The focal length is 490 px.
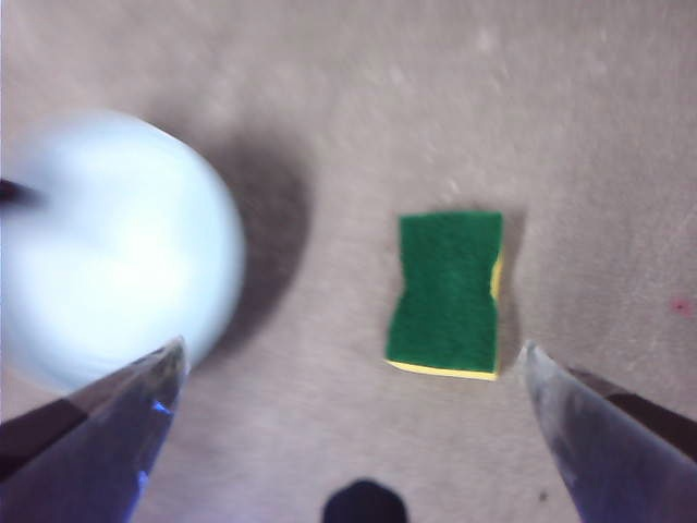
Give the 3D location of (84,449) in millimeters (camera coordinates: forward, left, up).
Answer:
(88, 49, -34)

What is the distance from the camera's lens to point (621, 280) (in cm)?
29.6

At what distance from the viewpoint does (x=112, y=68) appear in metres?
0.536

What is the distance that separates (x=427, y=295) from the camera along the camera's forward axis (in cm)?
30.1

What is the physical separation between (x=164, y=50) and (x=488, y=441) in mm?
484

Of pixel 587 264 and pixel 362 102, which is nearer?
pixel 587 264

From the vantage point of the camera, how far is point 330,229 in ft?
1.236

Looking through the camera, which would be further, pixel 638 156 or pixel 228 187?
pixel 228 187

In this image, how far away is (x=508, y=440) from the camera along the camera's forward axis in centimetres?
29.0

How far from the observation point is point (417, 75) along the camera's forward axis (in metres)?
0.395

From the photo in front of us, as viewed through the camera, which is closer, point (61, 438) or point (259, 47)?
point (61, 438)

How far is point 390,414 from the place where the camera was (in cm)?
31.8

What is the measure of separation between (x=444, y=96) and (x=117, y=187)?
0.896ft

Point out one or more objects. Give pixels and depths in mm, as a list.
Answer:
- plate (110, 245): 401 mm
- sponge (447, 292): 297 mm

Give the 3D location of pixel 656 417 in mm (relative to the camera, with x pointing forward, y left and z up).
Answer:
(92, -56, -30)

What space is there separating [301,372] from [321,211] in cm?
12.3

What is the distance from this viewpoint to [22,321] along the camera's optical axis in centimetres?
37.1

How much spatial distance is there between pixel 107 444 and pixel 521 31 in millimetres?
391
